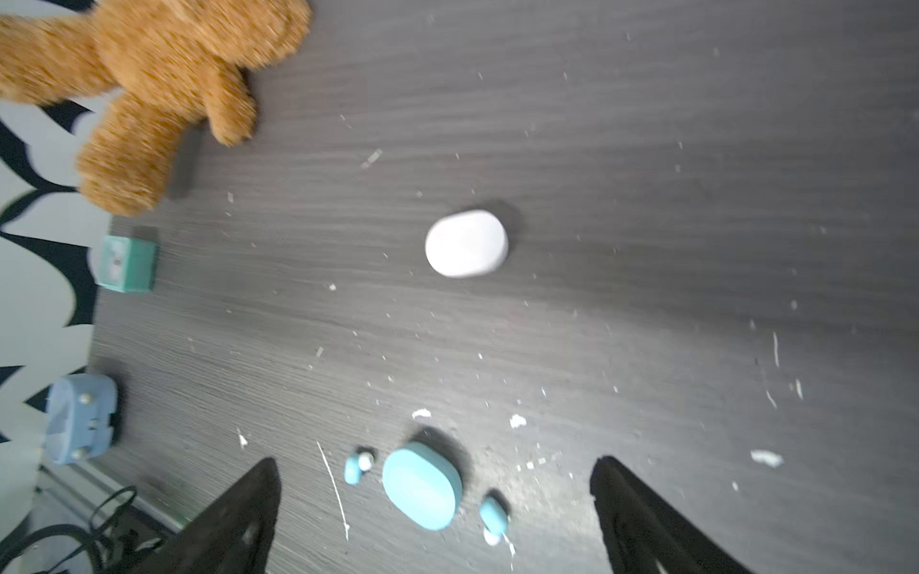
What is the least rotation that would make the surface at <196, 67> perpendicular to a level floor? Roughly 35 degrees.
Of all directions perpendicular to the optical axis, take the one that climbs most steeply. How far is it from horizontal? Roughly 19 degrees.
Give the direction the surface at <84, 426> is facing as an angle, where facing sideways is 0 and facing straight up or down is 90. Roughly 18 degrees.
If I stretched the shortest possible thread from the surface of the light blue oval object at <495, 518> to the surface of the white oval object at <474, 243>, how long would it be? Roughly 15 cm.
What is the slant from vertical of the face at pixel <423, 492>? Roughly 87 degrees.
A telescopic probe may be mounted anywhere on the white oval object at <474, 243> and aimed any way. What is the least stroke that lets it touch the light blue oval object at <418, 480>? Roughly 12 cm.
